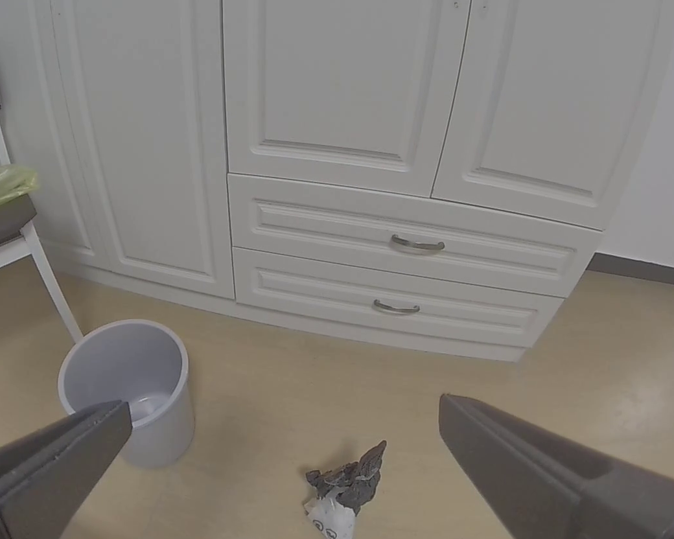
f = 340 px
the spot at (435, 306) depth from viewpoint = 79.2 cm
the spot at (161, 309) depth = 88.7 cm
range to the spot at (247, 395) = 73.8 cm
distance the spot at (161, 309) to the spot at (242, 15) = 78.8 cm
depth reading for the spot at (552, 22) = 40.9 cm
